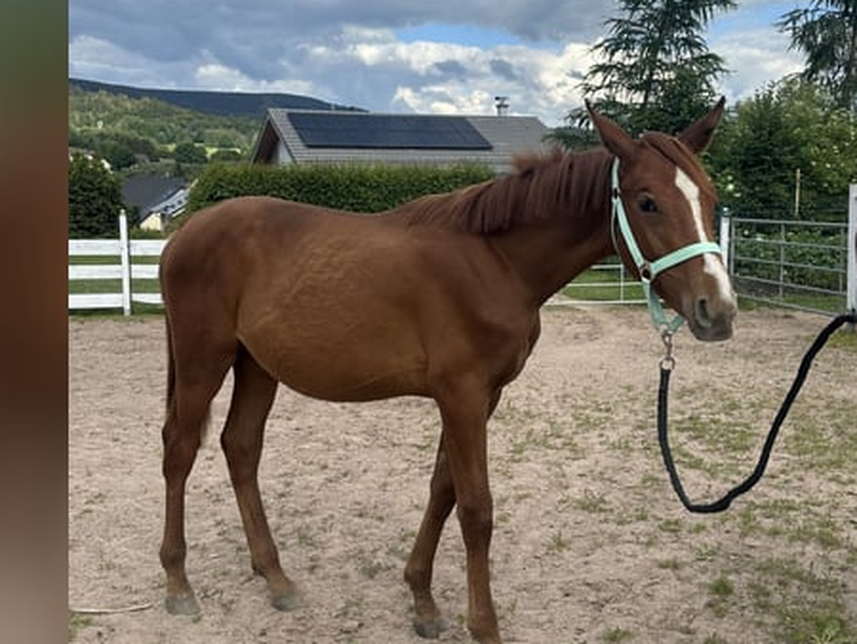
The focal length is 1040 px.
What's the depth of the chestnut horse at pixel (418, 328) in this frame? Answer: 2971 millimeters
